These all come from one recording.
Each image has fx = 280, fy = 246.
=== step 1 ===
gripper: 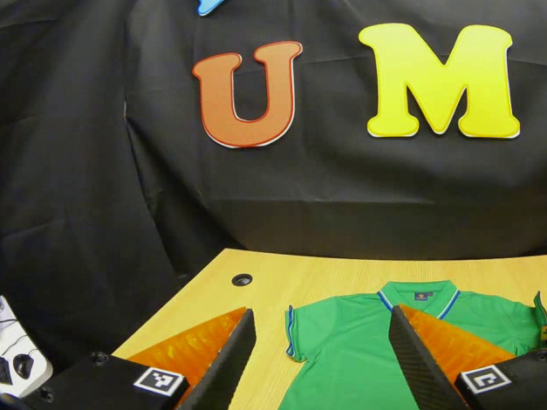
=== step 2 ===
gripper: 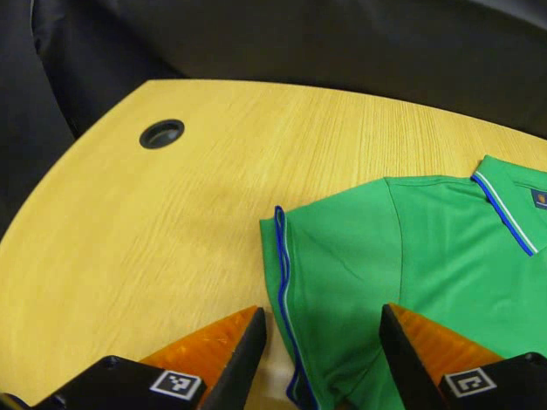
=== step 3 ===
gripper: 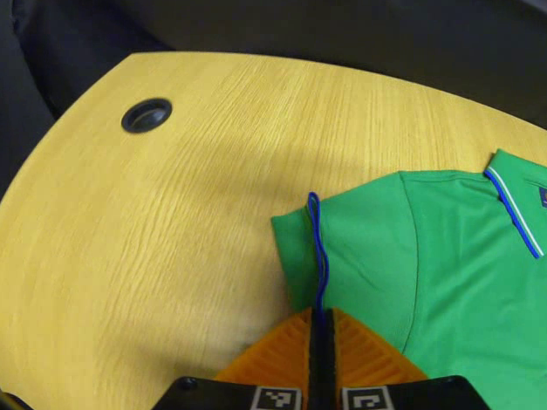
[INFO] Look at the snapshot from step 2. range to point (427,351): 0.08 m
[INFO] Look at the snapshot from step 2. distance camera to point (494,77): 0.22 m
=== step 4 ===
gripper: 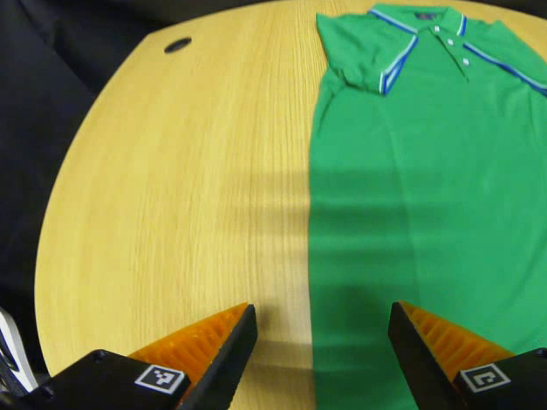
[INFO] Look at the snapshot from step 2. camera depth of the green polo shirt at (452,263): 0.16 m
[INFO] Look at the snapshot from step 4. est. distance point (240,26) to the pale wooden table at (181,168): 0.33 m
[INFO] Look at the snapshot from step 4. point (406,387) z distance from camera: 0.13 m
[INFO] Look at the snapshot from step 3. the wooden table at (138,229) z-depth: 0.18 m
